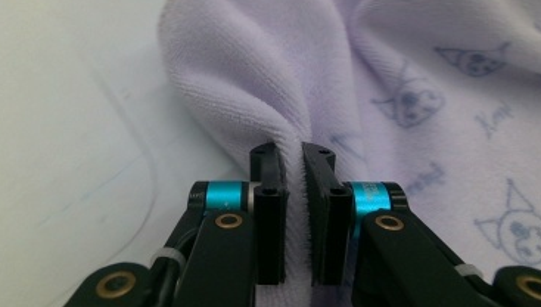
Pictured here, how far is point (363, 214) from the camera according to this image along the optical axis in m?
0.078

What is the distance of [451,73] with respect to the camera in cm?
14.4

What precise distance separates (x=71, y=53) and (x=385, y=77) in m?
0.137

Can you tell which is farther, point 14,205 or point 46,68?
point 46,68

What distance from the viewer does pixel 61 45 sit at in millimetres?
138

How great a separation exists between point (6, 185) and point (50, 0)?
0.316 feet

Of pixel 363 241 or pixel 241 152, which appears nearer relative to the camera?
pixel 363 241

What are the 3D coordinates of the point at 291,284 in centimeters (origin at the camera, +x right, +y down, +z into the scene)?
(0.5, 3.4, 8.4)

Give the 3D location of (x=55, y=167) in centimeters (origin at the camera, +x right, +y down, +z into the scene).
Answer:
(-7.7, 0.5, 11.1)

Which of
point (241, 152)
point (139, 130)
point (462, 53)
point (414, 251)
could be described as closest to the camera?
point (414, 251)

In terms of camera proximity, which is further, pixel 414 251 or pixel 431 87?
pixel 431 87

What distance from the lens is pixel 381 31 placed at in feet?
0.487

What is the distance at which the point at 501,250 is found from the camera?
0.367ft

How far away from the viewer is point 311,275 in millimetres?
85

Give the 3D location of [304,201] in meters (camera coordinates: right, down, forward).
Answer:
(0.009, 0.014, 0.091)

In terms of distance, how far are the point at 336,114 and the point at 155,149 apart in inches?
2.69

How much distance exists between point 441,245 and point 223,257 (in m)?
0.047

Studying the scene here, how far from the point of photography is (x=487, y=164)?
112mm

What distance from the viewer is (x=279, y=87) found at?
101 millimetres

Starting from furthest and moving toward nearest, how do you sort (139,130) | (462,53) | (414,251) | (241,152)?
(462,53) → (139,130) → (241,152) → (414,251)

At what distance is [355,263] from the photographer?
7.6cm

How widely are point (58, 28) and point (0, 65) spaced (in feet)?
0.094

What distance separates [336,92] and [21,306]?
0.409 ft
